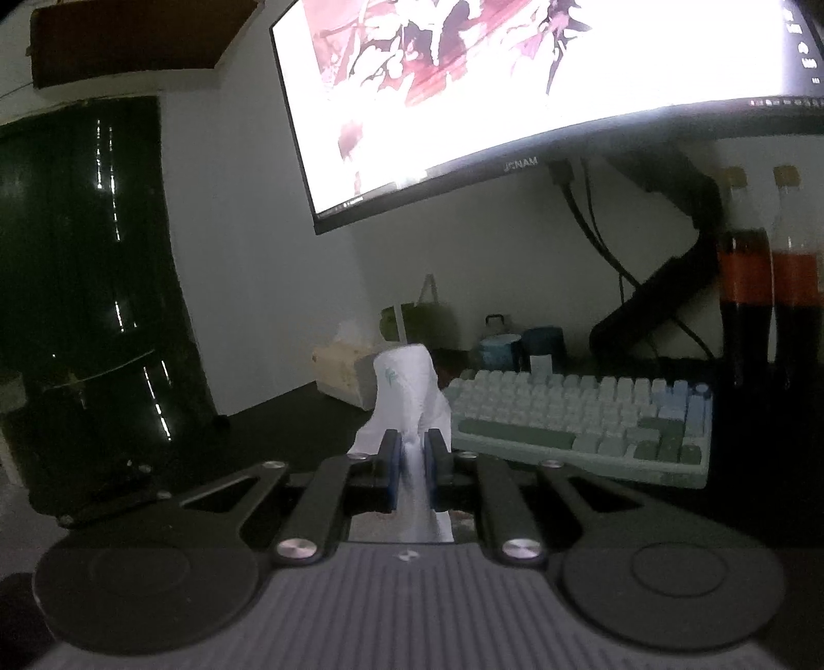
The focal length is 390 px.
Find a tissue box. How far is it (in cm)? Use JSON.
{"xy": [344, 373], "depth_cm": 53.0}
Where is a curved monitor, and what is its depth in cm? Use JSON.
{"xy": [410, 101], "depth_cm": 33.4}
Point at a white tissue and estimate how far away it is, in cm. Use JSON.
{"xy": [410, 405], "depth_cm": 13.2}
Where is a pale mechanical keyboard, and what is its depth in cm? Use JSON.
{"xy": [639, 429], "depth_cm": 27.8}
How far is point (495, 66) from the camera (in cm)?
26.5
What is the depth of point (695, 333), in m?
0.409
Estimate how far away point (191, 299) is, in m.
1.189
